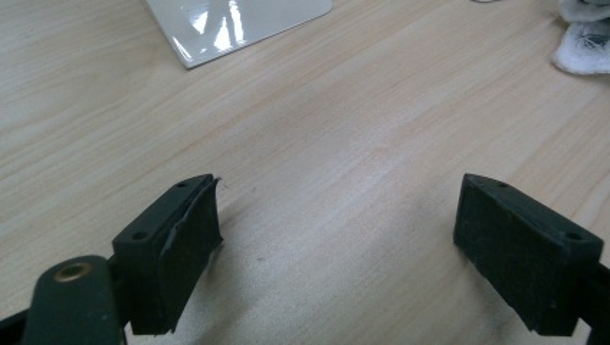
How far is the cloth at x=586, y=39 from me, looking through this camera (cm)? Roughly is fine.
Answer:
15 cm
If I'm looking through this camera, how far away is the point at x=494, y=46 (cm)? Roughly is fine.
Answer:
15 cm
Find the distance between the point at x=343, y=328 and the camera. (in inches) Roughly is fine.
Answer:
4 in
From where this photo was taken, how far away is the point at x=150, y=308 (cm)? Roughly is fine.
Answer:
6 cm
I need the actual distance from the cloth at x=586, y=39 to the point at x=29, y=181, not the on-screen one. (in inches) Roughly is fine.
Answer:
10 in
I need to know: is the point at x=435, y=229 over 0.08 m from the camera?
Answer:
yes
